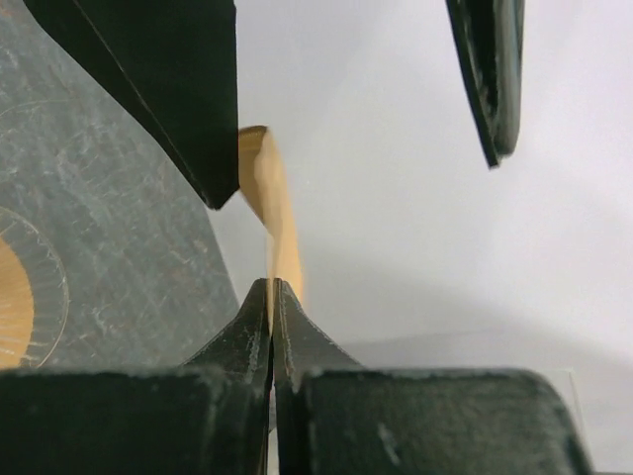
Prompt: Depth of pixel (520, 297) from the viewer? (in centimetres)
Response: approximately 65.1 centimetres

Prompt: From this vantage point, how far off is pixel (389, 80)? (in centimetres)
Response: approximately 62.8 centimetres

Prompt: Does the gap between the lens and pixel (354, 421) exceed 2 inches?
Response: no

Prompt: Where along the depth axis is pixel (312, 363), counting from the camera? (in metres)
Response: approximately 0.079 metres

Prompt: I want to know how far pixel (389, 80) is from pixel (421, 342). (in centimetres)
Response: approximately 41.2 centimetres

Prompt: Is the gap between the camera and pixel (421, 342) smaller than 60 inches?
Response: yes

